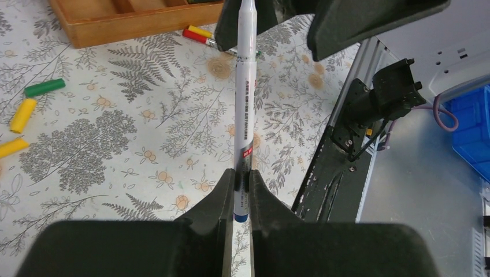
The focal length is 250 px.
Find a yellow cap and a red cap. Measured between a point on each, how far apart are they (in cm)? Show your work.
Yellow cap: at (28, 105), depth ≈ 29.1 cm
Red cap: at (188, 34), depth ≈ 42.5 cm
Difference across the image ≈ 21.2 cm
Depth difference = 42.5 - 29.1 = 13.4 cm
Distance = √(difference across the image² + depth difference²) = √(21.2² + 13.4²) = 25.1 cm
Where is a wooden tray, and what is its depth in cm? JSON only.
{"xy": [99, 21], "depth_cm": 32.3}
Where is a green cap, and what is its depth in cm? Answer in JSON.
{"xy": [36, 89], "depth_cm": 30.1}
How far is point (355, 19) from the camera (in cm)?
10.7
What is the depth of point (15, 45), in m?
0.315
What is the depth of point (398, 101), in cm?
42.9
